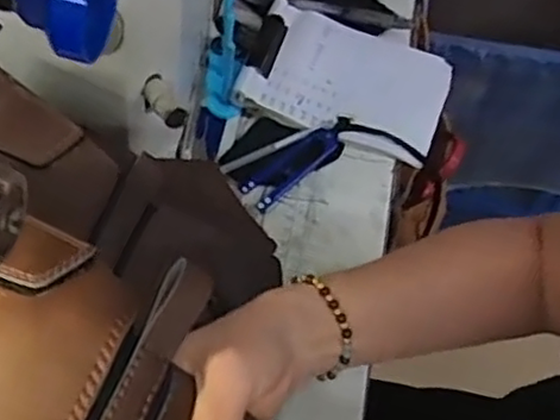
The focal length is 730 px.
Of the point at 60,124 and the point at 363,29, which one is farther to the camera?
the point at 363,29

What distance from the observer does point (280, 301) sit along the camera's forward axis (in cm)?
35.1

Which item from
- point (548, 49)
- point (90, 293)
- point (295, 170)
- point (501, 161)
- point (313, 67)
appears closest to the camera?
point (90, 293)

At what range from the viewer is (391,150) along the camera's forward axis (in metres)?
0.522

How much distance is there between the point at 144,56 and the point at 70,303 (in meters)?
0.202

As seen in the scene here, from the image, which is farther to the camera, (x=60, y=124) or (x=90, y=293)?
(x=60, y=124)

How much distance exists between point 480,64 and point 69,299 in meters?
0.650

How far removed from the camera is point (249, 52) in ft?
1.801

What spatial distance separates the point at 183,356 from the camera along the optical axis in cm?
29.7

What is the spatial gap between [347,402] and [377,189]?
0.502 ft

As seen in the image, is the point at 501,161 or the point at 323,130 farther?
the point at 501,161

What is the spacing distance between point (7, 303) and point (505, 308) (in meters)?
0.276

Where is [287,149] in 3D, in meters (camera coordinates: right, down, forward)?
(0.005, -0.042, 0.512)

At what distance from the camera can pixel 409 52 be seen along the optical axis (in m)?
0.567

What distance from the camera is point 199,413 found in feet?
0.921

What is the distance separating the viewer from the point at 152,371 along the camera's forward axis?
0.886 feet

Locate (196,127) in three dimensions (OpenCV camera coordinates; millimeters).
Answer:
(-61, -60, 530)

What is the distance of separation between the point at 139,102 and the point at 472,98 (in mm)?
498

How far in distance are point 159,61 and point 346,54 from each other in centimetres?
17.9

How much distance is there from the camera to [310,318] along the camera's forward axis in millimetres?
357

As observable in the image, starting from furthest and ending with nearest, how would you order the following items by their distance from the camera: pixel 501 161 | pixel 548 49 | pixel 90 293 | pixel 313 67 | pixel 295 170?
pixel 501 161
pixel 548 49
pixel 313 67
pixel 295 170
pixel 90 293

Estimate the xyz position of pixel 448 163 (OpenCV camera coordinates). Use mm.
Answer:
(130, -36, 577)

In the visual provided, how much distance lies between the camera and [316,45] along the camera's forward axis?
1.843ft
